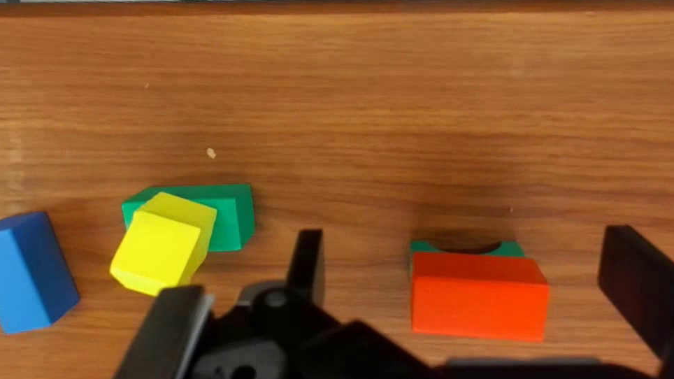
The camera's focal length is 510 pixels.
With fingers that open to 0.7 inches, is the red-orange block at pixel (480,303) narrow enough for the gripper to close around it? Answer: nope
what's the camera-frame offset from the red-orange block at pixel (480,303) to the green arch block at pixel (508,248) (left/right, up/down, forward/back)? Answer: 1.0 inches right, 0.8 inches up, 1.8 inches forward
